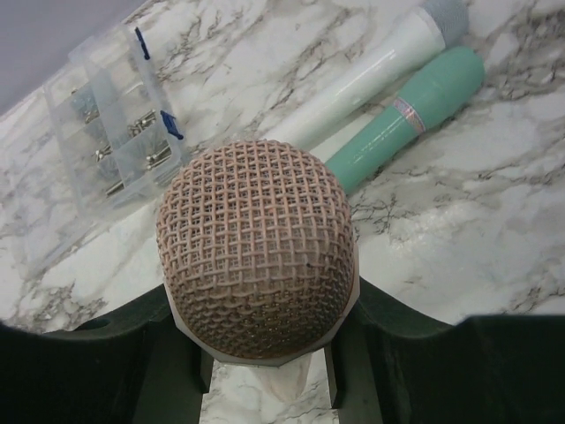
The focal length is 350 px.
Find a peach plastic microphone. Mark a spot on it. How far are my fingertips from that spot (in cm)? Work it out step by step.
Where the fingertips would meet: pixel (270, 259), depth ≈ 14.9 cm
Peach plastic microphone: pixel (258, 251), depth ≈ 7.8 cm
Forward = object depth - fingertip depth = 7.8 - 14.9 = -7.1 cm
Right of the fingertips ≈ 0.0 cm
Down from the fingertips ≈ -1.1 cm
Total distance = √(forward² + right² + down²) = √((-7.1)² + 0.0² + (-1.1)²) = 7.2 cm
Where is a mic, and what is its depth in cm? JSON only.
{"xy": [434, 26], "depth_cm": 27.0}
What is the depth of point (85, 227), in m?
0.415
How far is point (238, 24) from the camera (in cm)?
38.9
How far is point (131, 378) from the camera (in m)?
0.060
